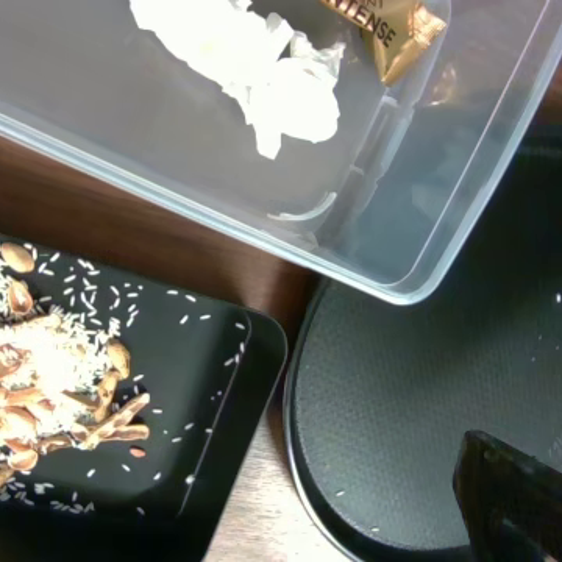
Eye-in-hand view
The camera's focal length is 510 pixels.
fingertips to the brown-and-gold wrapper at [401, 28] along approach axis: 9.6 inches
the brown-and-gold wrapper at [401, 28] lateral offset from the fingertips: 4.2 inches to the right
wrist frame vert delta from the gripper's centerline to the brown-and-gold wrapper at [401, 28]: 3.0 inches up
